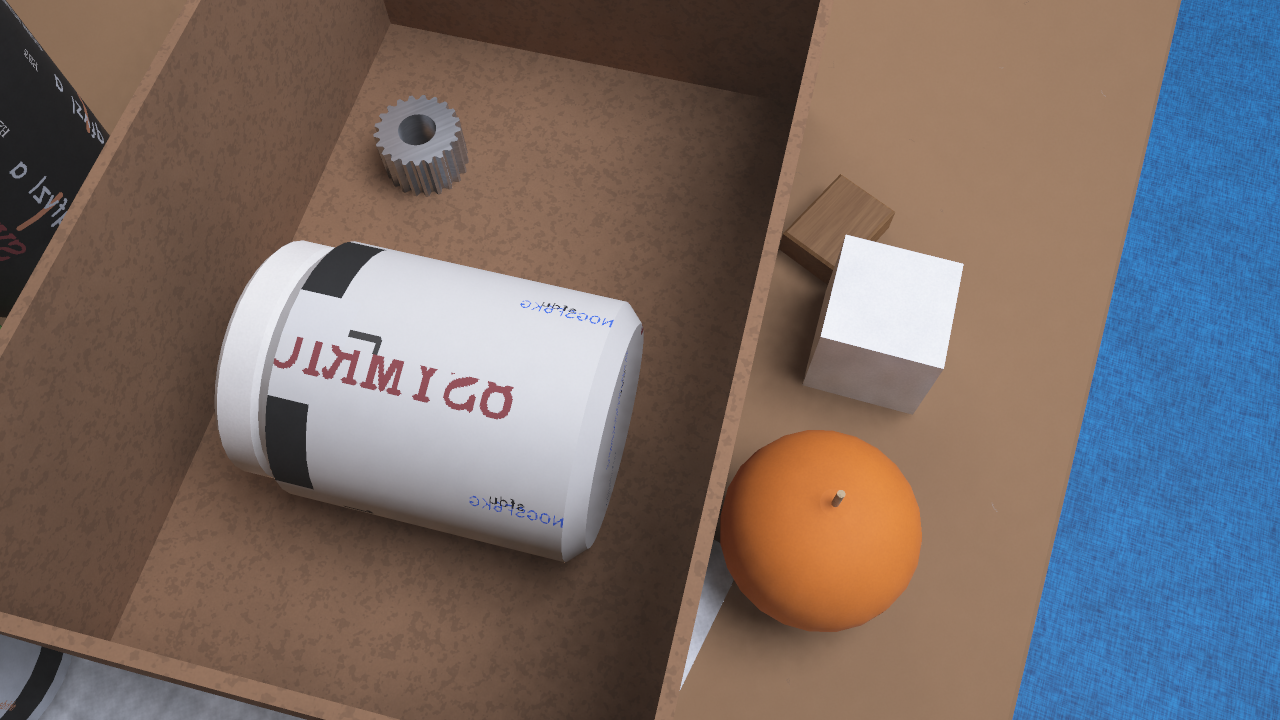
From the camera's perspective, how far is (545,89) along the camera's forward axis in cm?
45.5

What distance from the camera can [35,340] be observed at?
11.18 inches

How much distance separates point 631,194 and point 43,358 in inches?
9.07

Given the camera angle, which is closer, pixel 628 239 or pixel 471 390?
pixel 471 390

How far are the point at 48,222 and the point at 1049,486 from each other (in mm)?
387

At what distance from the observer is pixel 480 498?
1.007 ft

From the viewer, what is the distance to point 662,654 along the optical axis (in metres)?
0.354

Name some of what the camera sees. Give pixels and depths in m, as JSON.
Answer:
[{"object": "gear", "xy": [428, 158], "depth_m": 0.413}]

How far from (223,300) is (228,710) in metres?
0.146

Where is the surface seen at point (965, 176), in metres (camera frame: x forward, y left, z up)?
(0.442, -0.142, 0.080)

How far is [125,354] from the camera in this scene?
327mm

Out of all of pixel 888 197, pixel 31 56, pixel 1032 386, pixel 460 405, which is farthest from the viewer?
pixel 888 197

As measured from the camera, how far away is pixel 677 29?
42.8 centimetres

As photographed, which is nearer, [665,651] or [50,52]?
[665,651]

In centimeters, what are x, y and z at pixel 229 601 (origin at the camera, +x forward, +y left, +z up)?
(36.1, 14.6, -8.6)

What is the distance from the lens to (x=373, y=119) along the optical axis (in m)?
0.448

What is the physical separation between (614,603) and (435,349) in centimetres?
11.8

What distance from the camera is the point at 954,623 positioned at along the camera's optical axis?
36.3cm
